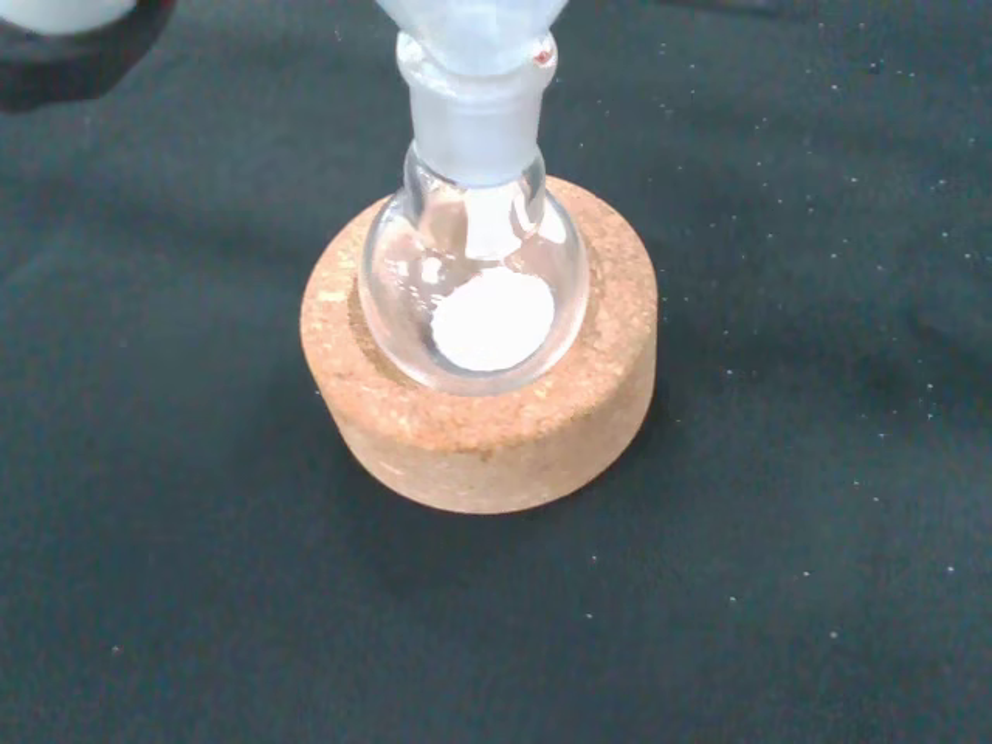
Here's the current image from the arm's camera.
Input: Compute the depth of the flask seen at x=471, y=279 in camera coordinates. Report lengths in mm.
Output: 186 mm
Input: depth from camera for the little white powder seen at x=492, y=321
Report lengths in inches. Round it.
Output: 7 in
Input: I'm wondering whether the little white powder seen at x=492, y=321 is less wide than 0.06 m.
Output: yes
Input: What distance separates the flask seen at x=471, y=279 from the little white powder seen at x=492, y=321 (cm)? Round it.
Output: 1 cm
